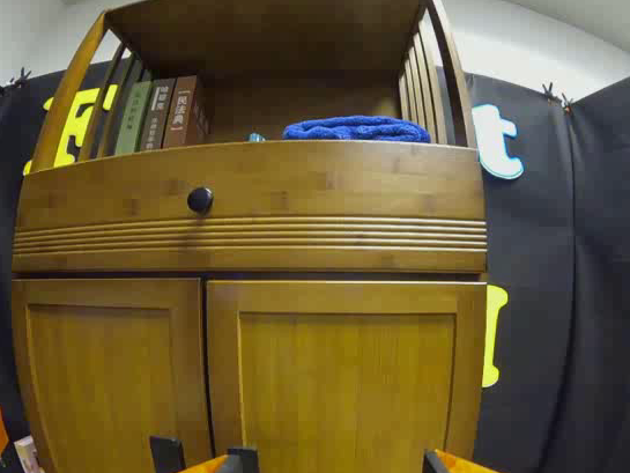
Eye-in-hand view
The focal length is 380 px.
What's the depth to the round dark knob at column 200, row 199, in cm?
Roughly 34.7 centimetres.
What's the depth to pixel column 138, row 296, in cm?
Roughly 34.6 centimetres.
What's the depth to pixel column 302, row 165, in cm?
Roughly 36.8 centimetres.
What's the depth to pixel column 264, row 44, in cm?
Roughly 73.4 centimetres.
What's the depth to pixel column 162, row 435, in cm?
Roughly 31.4 centimetres.
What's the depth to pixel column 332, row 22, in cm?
Roughly 66.2 centimetres.
